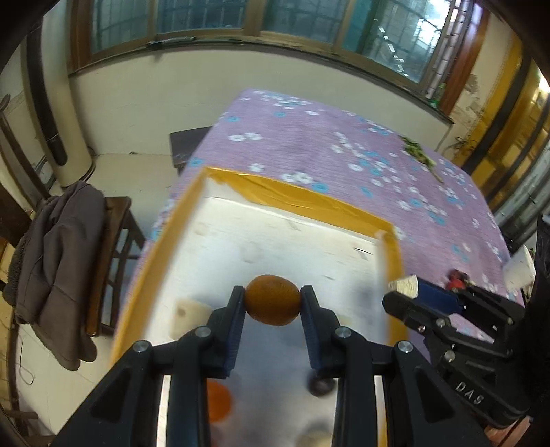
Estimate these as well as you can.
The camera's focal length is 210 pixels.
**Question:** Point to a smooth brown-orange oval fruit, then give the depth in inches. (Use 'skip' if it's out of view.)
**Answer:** 273,299, 4 inches

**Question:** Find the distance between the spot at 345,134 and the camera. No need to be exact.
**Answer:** 16 inches

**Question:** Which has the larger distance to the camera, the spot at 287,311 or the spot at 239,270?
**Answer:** the spot at 239,270

